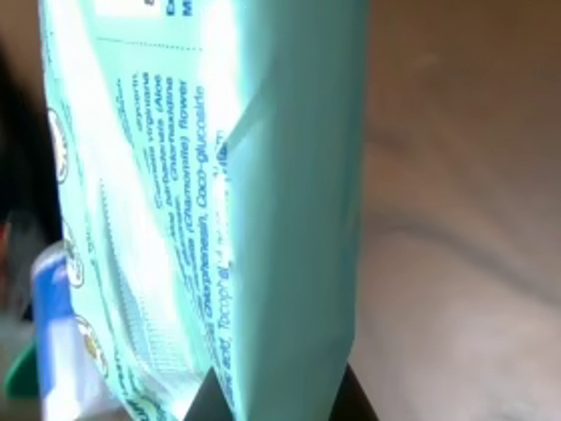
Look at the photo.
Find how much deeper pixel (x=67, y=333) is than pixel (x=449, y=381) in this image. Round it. approximately 5cm
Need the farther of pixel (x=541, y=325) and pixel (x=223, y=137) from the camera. pixel (x=541, y=325)
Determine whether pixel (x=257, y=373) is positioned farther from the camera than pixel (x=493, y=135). no
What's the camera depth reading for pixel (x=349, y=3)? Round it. approximately 7cm
